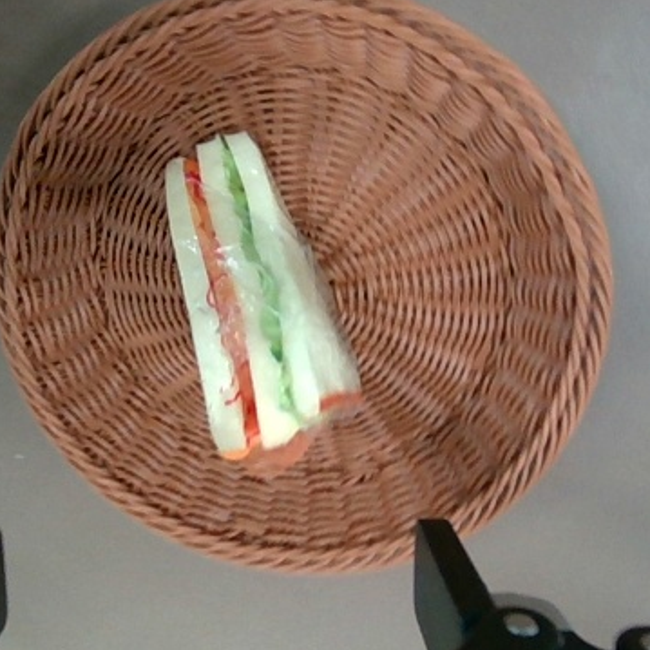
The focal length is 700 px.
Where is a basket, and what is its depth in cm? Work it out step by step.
Position in the image: (489, 174)
Opposite edges: (20, 385), (578, 159)
Apparent size = √((578 - 20)² + (385 - 159)²) = 602 px
Actual size ≈ 28.7 cm
Distance from the camera = focal length · actual size / apparent size = 700 · 28.7 / 602 = 33.4 cm
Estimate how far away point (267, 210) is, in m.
0.31
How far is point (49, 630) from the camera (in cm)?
48.6
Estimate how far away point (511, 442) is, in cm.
34.6
